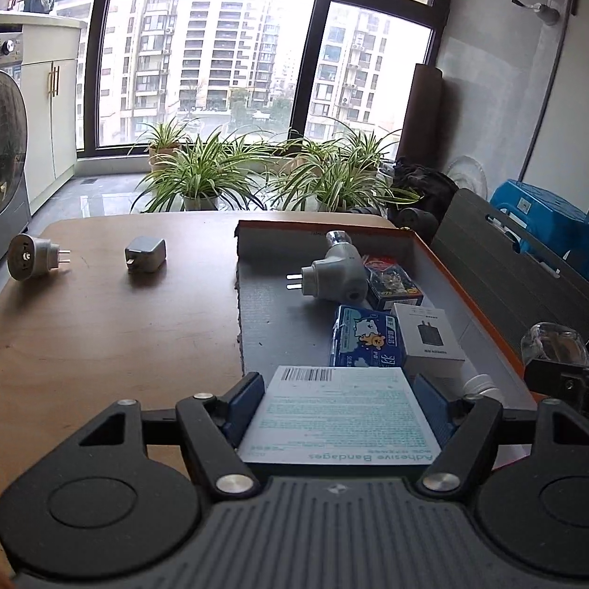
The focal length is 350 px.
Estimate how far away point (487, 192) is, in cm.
139.5
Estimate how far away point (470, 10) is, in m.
1.279
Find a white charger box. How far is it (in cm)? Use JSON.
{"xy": [429, 333], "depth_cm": 31.1}
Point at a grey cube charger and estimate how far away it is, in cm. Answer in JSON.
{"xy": [145, 254], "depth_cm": 33.4}
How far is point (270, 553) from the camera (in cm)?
4.2
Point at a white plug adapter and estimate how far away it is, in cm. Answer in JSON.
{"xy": [337, 279], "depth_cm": 33.0}
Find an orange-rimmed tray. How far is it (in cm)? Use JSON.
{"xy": [440, 270], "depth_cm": 38.6}
